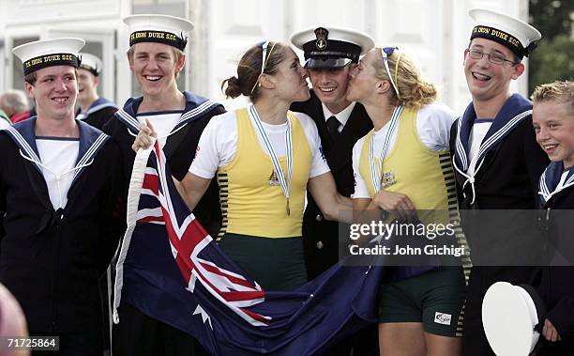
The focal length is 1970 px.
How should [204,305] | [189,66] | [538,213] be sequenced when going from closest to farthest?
[538,213] < [204,305] < [189,66]

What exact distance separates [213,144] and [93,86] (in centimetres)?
639

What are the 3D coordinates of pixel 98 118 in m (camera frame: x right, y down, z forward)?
(-1.27, -0.40, 13.27)

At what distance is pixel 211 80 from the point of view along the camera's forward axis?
1736cm

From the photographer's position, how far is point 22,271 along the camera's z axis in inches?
358

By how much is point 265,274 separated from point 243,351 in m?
0.38

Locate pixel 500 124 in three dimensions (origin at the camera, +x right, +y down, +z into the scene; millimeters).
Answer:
(899, -225, 8305)

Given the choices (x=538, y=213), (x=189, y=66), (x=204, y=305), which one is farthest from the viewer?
(x=189, y=66)

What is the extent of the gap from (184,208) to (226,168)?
11.3 inches

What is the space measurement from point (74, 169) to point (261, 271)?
1.00 meters

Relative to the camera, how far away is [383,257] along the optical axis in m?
8.91

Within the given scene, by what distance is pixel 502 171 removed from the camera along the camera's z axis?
8.20 m

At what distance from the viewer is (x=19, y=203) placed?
9.12 meters

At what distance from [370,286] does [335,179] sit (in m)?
1.01

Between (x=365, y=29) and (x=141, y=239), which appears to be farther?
(x=365, y=29)

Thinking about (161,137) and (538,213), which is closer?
(538,213)

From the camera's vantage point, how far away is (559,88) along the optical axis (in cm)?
782

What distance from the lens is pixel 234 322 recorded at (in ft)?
30.3

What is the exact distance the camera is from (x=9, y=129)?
9383mm

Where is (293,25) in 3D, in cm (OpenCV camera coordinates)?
(5, -137, 1777)

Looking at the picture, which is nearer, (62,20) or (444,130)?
(444,130)

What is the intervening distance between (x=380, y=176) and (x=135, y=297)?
1.42 m

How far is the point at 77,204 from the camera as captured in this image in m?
9.20
